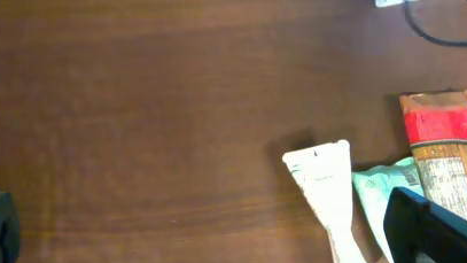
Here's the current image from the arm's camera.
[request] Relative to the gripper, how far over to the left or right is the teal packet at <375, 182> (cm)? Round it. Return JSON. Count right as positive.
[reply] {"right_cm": 20}
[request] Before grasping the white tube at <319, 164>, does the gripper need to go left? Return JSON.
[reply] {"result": false}
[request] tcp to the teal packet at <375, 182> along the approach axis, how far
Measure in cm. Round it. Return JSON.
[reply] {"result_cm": 26}
